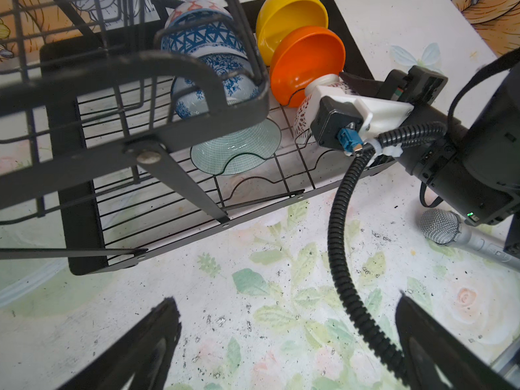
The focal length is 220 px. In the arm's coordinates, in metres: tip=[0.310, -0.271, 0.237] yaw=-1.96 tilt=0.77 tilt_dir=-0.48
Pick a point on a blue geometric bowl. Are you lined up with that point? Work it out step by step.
Blue geometric bowl: pixel (202, 39)
Spot straight below the gripper: (272, 275)
Gap right in the image ≈ -0.084 m
Gap up in the image ≈ 0.240 m
Image right, in the arm's axes = (cos(yaw), sin(yaw)) = (cos(-1.96), sin(-1.96)) = (-0.379, -0.925)
Image up, in the arm's axes = (-sin(yaw), cos(yaw)) = (0.925, -0.379)
Move = gap right × image right + gap up × image up = -0.084 × (-0.379, -0.925) + 0.240 × (0.925, -0.379) = (0.254, -0.013) m
Target = tip + move = (0.310, -0.271) + (0.254, -0.013) = (0.564, -0.284) m
Length of the move = √(0.254² + (-0.013)²) = 0.254 m
Lined up (within 0.02 m)? 0.254 ≥ 0.02, so no
